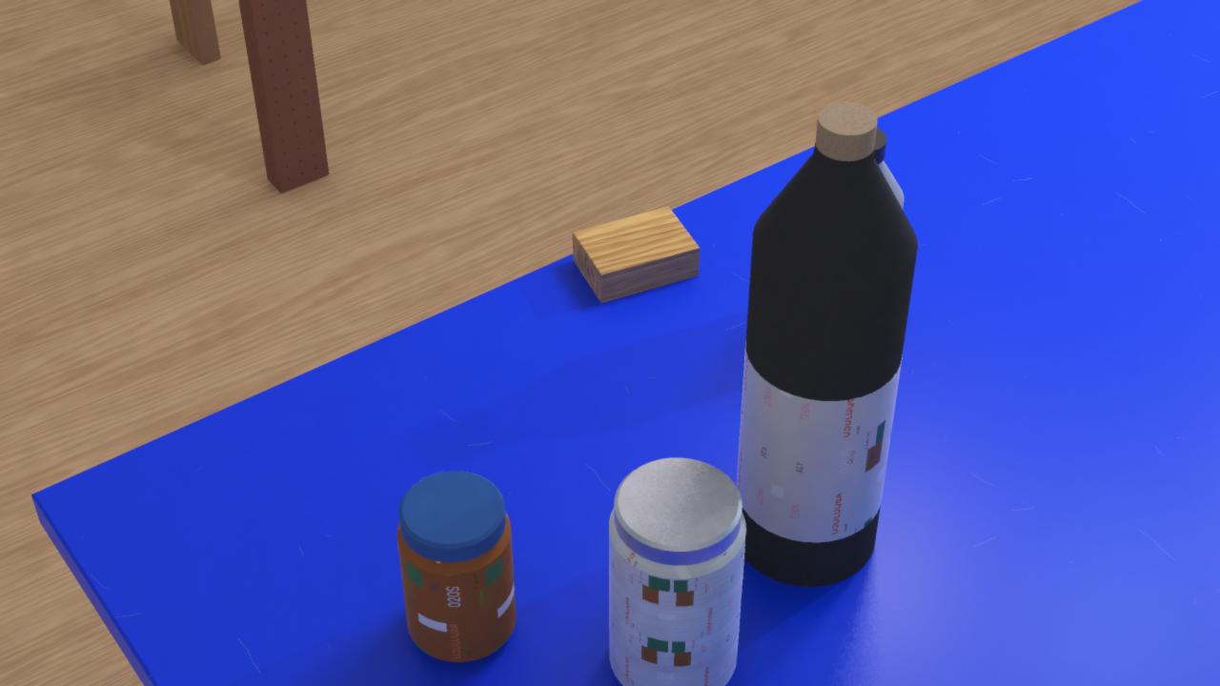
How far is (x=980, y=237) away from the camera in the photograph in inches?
52.39

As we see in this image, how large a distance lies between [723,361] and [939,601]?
0.800 feet

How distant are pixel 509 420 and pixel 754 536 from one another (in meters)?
0.201

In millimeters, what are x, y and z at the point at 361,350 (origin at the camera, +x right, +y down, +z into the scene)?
(-172, 5, 1240)

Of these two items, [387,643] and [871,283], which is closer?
[871,283]

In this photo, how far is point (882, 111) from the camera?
2605 millimetres

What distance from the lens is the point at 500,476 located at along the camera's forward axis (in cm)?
114.9

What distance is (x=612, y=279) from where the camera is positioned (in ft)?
4.150

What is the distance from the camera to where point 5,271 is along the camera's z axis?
2340mm

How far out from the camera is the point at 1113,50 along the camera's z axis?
1.519m

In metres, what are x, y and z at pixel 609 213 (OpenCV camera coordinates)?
(-0.001, -0.175, 2.427)

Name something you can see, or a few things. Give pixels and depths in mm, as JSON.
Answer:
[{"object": "jar", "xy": [457, 566], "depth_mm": 980}, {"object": "block", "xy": [636, 254], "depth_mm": 1274}]

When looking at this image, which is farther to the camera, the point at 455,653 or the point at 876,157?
the point at 876,157

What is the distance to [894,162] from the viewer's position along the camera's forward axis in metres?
1.401

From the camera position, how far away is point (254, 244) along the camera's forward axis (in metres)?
2.380

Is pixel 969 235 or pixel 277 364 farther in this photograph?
pixel 277 364

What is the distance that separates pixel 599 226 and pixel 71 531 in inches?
16.78

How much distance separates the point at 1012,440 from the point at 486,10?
1805 mm
